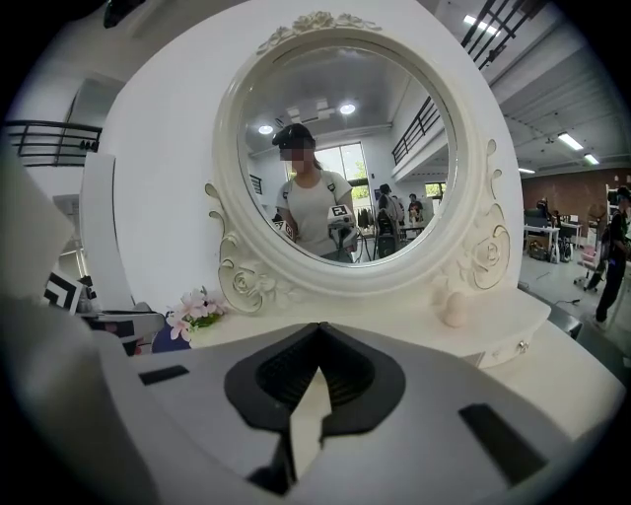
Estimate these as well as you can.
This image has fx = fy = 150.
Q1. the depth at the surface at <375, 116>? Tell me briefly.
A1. Roughly 283.4 cm from the viewpoint.

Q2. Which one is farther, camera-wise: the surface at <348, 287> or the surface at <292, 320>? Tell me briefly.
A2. I think the surface at <292, 320>.

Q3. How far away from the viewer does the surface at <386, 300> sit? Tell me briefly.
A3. Maybe 25.9 cm.

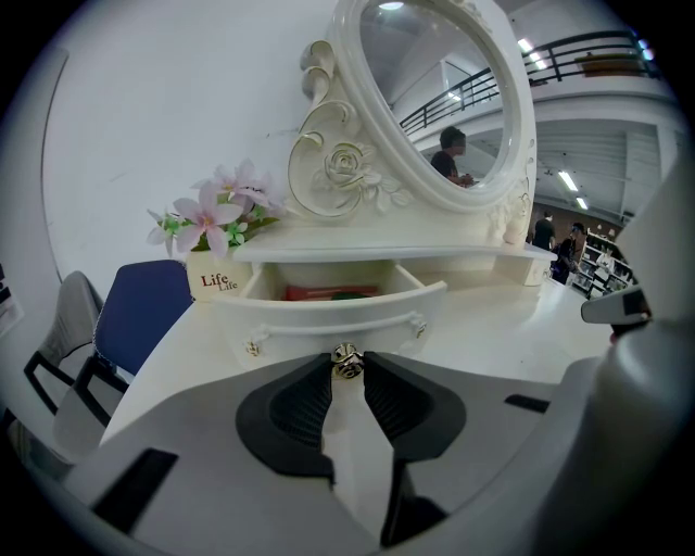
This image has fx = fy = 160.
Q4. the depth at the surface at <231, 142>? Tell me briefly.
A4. Roughly 19.9 cm from the viewpoint.

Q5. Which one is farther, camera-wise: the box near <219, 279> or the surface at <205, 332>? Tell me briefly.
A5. I think the box near <219, 279>.

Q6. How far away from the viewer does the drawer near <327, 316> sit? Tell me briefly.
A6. Maybe 10.0 cm.

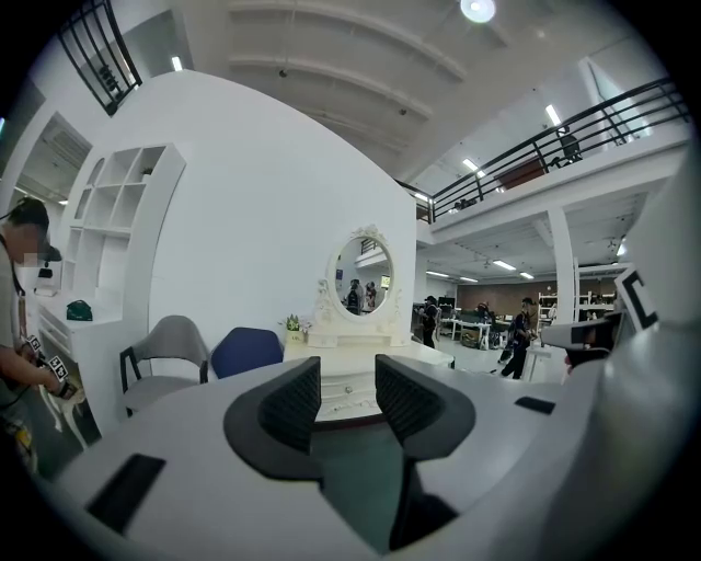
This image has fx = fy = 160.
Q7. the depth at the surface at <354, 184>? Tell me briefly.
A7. Roughly 122.0 cm from the viewpoint.

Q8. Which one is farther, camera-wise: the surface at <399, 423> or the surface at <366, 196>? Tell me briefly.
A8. I think the surface at <366, 196>.

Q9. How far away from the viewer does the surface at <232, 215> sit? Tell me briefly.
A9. Maybe 91.5 cm.

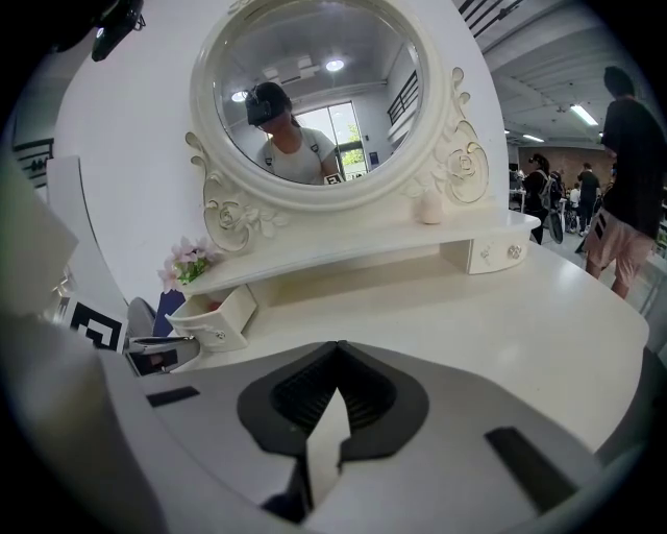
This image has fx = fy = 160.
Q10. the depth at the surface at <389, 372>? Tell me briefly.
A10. Roughly 6.4 cm from the viewpoint.

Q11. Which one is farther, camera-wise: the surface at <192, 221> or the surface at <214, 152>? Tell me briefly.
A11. I think the surface at <192, 221>.

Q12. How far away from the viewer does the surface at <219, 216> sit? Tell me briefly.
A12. Maybe 28.6 cm.

